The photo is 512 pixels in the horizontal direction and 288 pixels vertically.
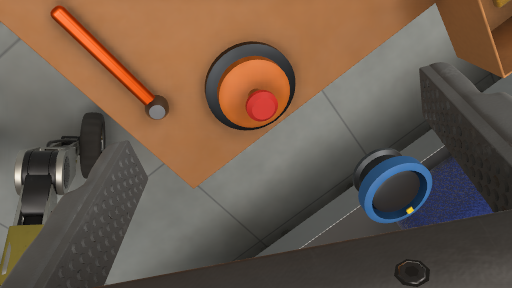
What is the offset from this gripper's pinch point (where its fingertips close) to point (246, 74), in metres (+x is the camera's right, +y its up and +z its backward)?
(-0.017, 0.072, -0.295)

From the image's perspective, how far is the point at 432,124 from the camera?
135 mm

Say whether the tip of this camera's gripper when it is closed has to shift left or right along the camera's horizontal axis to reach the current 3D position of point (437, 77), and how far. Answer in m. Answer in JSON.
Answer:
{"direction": "right", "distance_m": 0.053}

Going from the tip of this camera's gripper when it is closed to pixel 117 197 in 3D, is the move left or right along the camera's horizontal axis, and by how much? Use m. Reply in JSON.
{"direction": "left", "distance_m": 0.054}

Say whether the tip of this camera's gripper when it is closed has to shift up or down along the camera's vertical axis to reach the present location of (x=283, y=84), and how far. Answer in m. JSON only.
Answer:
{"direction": "up", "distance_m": 0.063}

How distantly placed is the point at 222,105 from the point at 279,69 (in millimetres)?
78

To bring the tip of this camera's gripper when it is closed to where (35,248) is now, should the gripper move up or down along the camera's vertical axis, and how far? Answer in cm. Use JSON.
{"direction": "down", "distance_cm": 3.5}

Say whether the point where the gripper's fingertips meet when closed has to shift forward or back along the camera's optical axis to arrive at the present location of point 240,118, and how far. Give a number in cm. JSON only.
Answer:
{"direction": "forward", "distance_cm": 32.1}

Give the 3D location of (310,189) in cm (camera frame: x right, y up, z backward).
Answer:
(23.4, -19.5, -169.8)

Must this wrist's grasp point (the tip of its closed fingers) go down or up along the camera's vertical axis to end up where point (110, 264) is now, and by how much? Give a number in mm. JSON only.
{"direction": "down", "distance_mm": 44}

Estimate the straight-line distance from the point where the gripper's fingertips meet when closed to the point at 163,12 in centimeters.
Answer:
32.0

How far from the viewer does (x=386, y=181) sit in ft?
1.811

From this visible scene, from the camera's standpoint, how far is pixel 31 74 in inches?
47.08

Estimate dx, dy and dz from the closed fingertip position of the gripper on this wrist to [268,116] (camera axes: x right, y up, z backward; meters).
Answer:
(0.008, 0.024, -0.288)

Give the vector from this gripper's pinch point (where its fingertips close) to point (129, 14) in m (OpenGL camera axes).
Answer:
(-0.139, 0.130, -0.264)

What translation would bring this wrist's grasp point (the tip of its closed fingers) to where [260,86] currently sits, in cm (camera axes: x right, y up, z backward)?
(-0.1, 6.0, -30.6)

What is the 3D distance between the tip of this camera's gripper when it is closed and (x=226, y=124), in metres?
0.346

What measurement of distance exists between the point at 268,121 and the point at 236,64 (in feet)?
0.271

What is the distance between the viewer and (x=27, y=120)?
1.261 metres

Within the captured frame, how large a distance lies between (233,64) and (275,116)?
8.3cm
